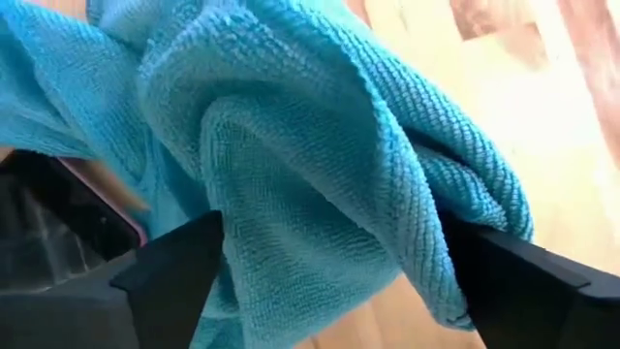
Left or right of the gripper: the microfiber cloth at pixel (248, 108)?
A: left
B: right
A
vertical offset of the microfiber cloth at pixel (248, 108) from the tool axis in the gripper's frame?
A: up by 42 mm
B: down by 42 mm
A
